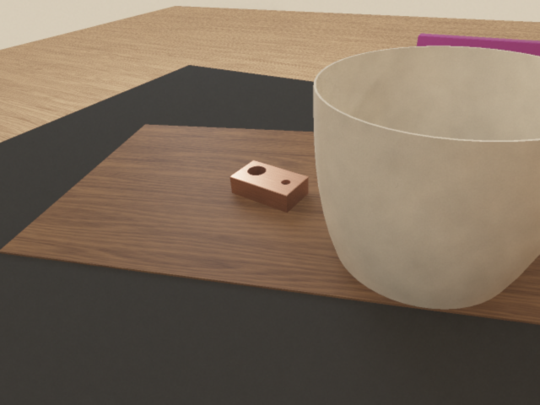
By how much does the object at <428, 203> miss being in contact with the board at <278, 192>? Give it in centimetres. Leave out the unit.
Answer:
3.9
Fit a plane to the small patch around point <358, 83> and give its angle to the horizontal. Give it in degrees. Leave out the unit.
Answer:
89
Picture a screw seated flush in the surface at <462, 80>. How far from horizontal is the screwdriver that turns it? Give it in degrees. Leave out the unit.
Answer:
1
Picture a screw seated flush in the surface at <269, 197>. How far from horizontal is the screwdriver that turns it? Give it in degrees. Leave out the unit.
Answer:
0
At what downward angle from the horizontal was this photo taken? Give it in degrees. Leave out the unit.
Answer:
35
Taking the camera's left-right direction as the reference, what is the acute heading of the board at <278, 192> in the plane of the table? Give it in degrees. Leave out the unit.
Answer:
35
